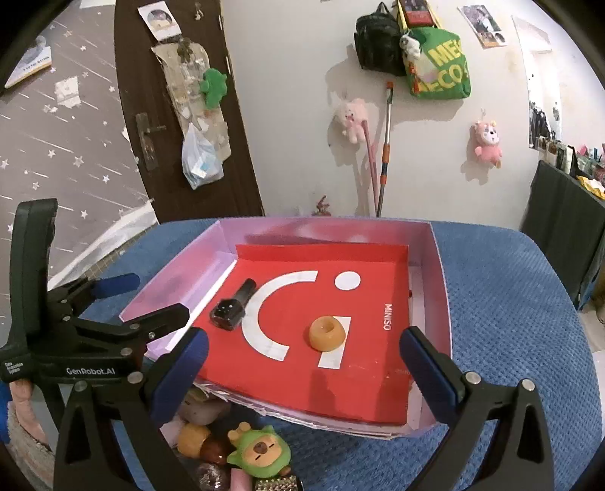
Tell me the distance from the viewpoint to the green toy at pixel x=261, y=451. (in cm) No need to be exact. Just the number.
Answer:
12
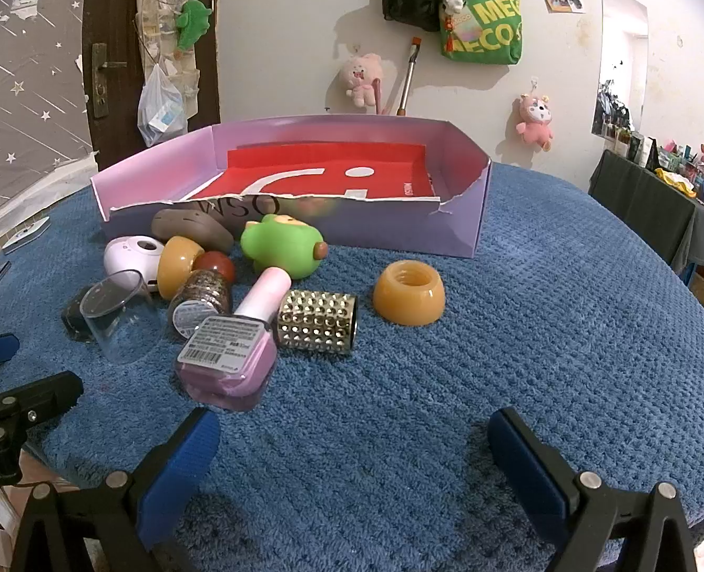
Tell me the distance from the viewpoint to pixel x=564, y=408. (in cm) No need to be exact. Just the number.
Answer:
11
